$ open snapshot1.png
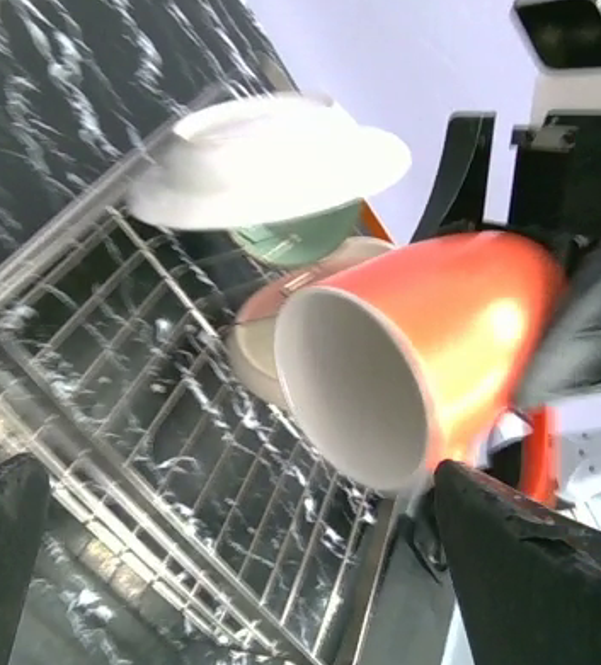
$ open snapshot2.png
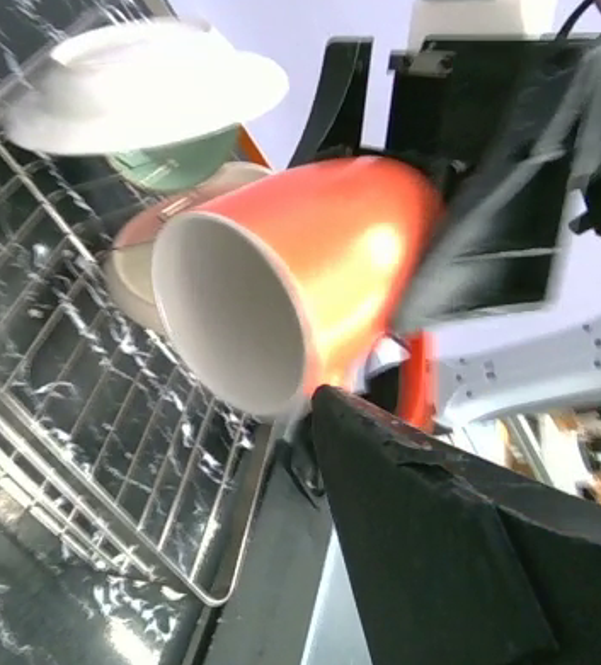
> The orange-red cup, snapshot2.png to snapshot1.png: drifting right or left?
right
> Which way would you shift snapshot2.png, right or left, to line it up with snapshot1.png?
right
